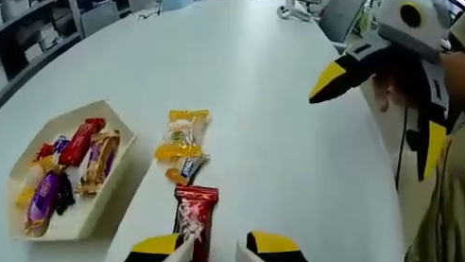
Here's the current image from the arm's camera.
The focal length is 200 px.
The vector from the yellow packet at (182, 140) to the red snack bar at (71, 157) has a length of 137 mm.
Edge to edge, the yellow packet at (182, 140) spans 40 mm.
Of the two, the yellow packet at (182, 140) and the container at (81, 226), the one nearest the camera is the container.
